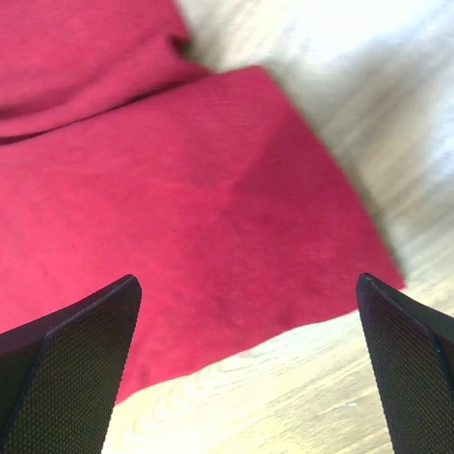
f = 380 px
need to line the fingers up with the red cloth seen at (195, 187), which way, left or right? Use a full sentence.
In this image, the red cloth seen at (195, 187) sits on the gripper's left.

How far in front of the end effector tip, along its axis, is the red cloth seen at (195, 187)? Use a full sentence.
Measured along the approach axis, the fingertips are short of the red cloth seen at (195, 187) by 61 millimeters.

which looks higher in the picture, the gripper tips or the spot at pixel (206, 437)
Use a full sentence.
The gripper tips are higher in the picture.

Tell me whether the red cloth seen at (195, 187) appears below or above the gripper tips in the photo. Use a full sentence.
The red cloth seen at (195, 187) appears above the gripper tips in the photo.

